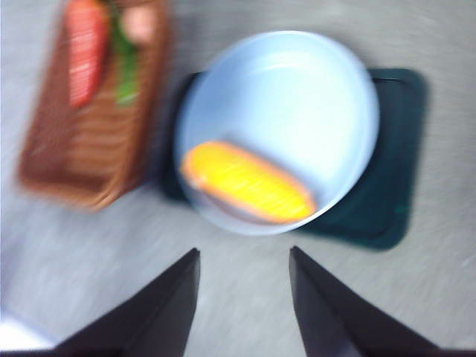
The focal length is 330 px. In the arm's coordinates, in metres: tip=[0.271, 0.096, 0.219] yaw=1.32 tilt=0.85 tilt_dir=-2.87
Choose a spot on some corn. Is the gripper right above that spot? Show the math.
Corn: at (217, 167)
Spot straight below the gripper: (357, 280)
Gap right in the image ≈ -0.104 m
Gap up in the image ≈ 0.098 m
Image right, in the arm's axes = (cos(yaw), sin(yaw)) = (cos(1.32), sin(1.32)) = (0.248, 0.969)
Image up, in the arm's axes = (-sin(yaw), cos(yaw)) = (-0.969, 0.248)
Move = gap right × image right + gap up × image up = -0.104 × (0.248, 0.969) + 0.098 × (-0.969, 0.248) = (-0.121, -0.076) m
Goal = tip + move = (0.271, 0.096) + (-0.121, -0.076) = (0.150, 0.020) m
Length of the move = √((-0.121)² + (-0.076)²) = 0.143 m
Lined up (within 0.02 m)? 0.143 ≥ 0.02, so no
